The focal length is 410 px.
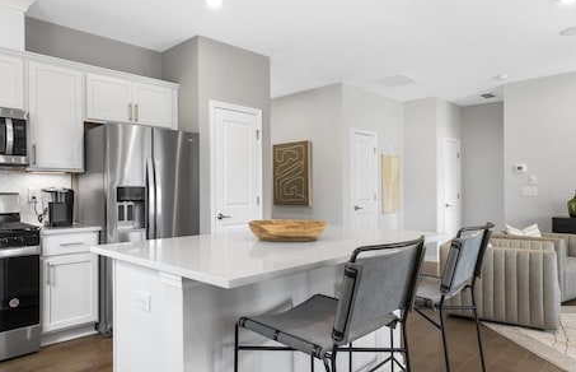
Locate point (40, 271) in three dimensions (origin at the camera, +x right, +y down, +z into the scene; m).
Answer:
(-1.86, 0.64, 2.93)

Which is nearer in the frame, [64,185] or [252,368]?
[252,368]

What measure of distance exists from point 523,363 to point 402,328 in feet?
5.78

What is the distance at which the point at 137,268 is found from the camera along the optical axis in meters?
1.74

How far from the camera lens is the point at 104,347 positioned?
3.03 metres

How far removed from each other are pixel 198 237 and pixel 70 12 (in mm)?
2426

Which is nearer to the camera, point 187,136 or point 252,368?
point 252,368

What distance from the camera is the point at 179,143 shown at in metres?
3.70

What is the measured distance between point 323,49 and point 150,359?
3.73 m

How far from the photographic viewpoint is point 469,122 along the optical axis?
779cm

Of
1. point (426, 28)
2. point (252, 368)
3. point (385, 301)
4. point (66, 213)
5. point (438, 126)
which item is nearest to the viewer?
point (385, 301)

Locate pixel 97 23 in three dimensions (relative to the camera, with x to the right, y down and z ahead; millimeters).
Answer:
(-1722, -1459, 3569)

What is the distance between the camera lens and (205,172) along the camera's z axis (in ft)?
13.0

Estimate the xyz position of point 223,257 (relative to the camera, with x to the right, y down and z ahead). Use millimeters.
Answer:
(-262, 286, 1619)

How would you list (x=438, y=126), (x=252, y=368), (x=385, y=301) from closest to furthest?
1. (x=385, y=301)
2. (x=252, y=368)
3. (x=438, y=126)

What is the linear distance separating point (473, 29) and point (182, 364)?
403 cm

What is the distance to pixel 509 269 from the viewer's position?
3.59m

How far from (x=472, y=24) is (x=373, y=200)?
10.3ft

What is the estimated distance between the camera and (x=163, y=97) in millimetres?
3998

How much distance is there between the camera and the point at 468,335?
3391mm

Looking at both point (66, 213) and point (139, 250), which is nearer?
point (139, 250)

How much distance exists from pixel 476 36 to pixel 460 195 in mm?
4125

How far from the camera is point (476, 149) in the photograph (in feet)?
25.4
